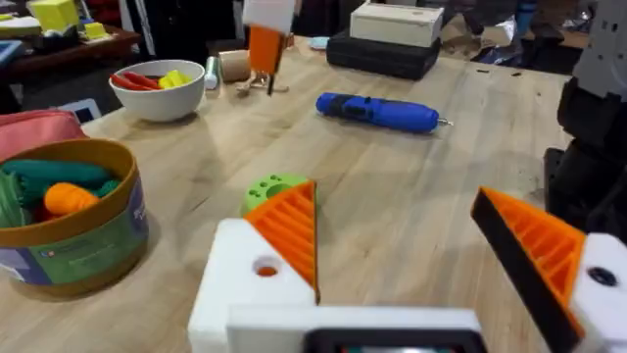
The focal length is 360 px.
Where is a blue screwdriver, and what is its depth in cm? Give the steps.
Position in the image: (409, 117)
Edges: (317, 103), (451, 123)
Apparent span = √((451 − 317)² + (123 − 103)²) = 135 px
True span ≈ 23.2 cm
Depth = focal length × true span / apparent span = 360 × 23.2 / 135 = 61.9 cm
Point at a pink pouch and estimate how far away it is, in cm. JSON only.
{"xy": [35, 127], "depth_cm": 44.9}
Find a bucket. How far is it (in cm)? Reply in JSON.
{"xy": [69, 254], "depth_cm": 29.3}
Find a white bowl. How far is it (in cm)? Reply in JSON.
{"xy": [164, 104], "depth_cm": 56.2}
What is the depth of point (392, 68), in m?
0.778
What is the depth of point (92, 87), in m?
2.963
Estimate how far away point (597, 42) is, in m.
0.325
